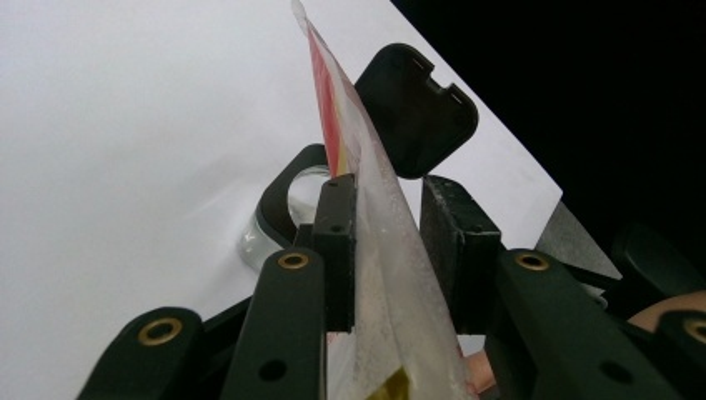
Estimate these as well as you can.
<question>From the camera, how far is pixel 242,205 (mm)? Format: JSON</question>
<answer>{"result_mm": 288}</answer>
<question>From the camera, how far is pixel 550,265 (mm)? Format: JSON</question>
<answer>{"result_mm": 73}</answer>
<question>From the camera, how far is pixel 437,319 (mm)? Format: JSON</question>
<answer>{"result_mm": 73}</answer>
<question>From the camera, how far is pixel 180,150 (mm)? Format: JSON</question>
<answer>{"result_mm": 284}</answer>
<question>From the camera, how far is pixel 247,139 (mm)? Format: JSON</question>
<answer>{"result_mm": 314}</answer>
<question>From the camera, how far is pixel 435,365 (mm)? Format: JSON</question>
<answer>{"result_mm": 66}</answer>
